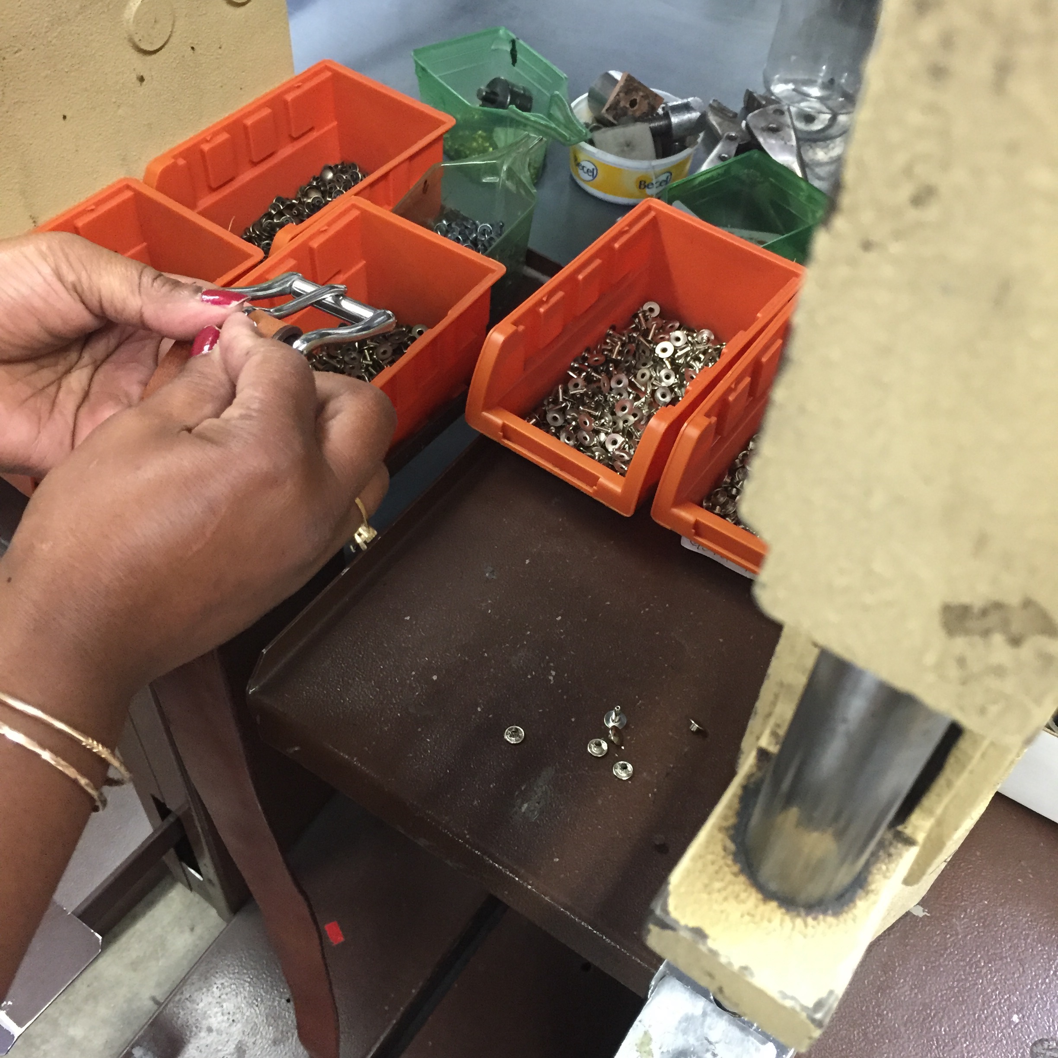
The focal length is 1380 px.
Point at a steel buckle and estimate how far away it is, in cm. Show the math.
Position in the image: (326, 301)
Edge pixels: (231, 287), (391, 329)
Size in pixels = sqrt((391 - 231)^2 + (329 - 287)^2) = 165 px
Real size: about 6.1 cm
Depth = focal length * real size / size in pixels = 1380 * 6.1 / 165 = 51.0 cm
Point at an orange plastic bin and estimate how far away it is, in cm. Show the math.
Position in the image: (606, 301)
Edge pixels: (492, 437), (749, 243)
Size in pixels = sqrt((749 - 492)^2 + (437 - 243)^2) = 322 px
Real size: about 13.4 cm
Depth = focal length * real size / size in pixels = 1380 * 13.4 / 322 = 57.4 cm
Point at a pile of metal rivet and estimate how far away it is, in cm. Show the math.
Position in the image: (625, 384)
Edge pixels: (560, 439), (710, 331)
Size in pixels = sqrt((710 - 560)^2 + (439 - 331)^2) = 185 px
Real size: about 8.1 cm
Depth = focal length * real size / size in pixels = 1380 * 8.1 / 185 = 60.4 cm
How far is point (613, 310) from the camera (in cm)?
60.7
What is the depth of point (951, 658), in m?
0.263
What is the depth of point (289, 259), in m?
0.556
